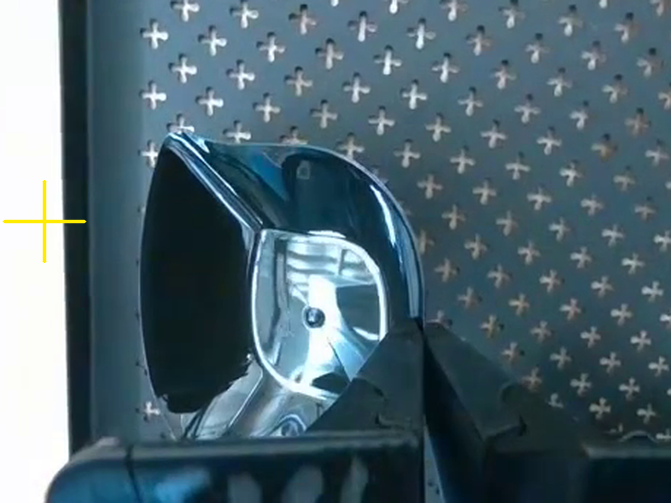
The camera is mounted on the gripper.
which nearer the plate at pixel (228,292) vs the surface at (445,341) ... The surface at (445,341).
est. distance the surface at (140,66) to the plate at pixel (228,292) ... 7 centimetres.
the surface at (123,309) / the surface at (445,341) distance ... 10 centimetres.
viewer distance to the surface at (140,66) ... 14 centimetres.
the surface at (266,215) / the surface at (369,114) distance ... 4 centimetres.
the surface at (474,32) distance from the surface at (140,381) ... 14 centimetres.
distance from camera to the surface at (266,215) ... 13 centimetres.
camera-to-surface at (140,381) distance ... 15 centimetres.
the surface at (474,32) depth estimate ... 13 centimetres.
